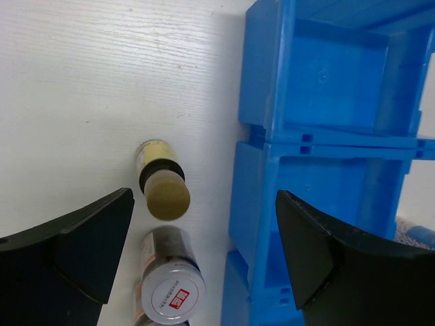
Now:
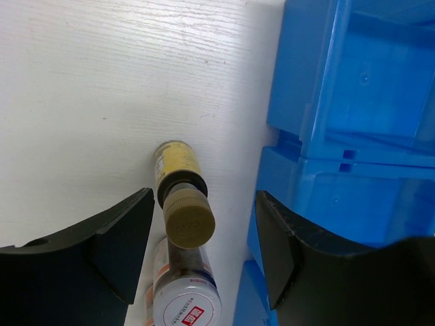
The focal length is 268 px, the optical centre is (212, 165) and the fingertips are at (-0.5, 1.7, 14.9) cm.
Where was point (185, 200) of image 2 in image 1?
[163, 179]
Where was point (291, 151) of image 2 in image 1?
[259, 141]
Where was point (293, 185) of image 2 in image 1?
[261, 170]
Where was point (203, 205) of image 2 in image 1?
[180, 183]
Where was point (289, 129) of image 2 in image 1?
[256, 122]
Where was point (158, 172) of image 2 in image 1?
[140, 165]
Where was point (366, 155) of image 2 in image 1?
[324, 138]
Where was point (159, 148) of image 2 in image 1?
[140, 147]
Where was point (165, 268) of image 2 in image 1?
[151, 258]
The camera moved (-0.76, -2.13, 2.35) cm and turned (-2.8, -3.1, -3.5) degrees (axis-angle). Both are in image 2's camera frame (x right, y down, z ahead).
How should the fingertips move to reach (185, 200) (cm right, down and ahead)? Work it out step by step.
Same point in image 1: (163, 179)
Lens distortion: small
With the camera's turn undone = (163, 179) rotated by (2.8, 3.1, 3.5) degrees = (178, 163)
Parallax in y = 163 − 200 = -37 px
Pixels from centre = 163 − 165 = -2 px
Depth = (focal length × move down − pixels from centre × move ahead) ÷ parallax = (268 × (-2.13) − (-2) × 2.35) ÷ (-37) = (-570.84 − (-4.7)) ÷ (-37) = -566.14 ÷ (-37) = 15.3 cm
Right of the camera = (x − centre x) × depth ÷ focal length = (185 − 212) × 15.3 ÷ 268 = -1.5 cm
Down from the camera = (y − centre y) × depth ÷ focal length = (200 − 165) × 15.3 ÷ 268 = 2.0 cm
From the fingertips = (right, down, depth) − fingertips = (-1.5, 2.0, 15.3) − (-0.5, 1.7, 14.9) = (-1.0, 0.3, 0.4) cm
Between the fingers? yes
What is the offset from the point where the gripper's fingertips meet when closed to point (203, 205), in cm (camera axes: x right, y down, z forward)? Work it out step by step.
Same point in image 1: (180, 183)
Lens distortion: small
With the camera's turn undone = (180, 183) rotated by (2.8, 3.1, 3.5) degrees = (194, 168)
Parallax in y = 168 − 205 = -37 px
Pixels from centre = 168 − 165 = 3 px
Depth = (focal length × move down − pixels from centre × move ahead) ÷ parallax = (268 × (-2.13) − 3 × 2.35) ÷ (-37) = (-570.84 − 7.05) ÷ (-37) = -577.89 ÷ (-37) = 15.6 cm
Right of the camera = (x − centre x) × depth ÷ focal length = (203 − 212) × 15.6 ÷ 268 = -0.5 cm
Down from the camera = (y − centre y) × depth ÷ focal length = (205 − 165) × 15.6 ÷ 268 = 2.3 cm
From the fingertips = (right, down, depth) − fingertips = (-0.5, 2.3, 15.6) − (-0.5, 1.7, 14.9) = (0.0, 0.6, 0.7) cm
Between the fingers? yes
